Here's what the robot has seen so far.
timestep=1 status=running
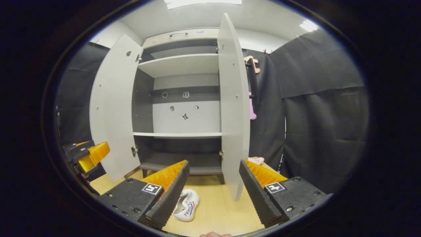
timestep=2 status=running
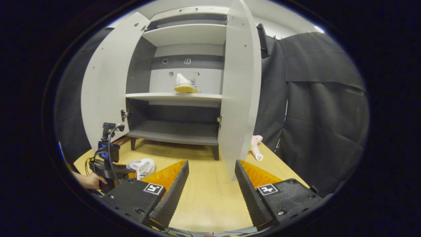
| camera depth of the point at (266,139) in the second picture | 1.005 m. |
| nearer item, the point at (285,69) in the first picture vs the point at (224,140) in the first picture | The point at (224,140) in the first picture. |
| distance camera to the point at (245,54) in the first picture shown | 0.926 m. |
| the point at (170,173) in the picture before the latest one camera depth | 0.103 m. |
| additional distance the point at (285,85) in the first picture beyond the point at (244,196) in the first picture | 0.483 m. |
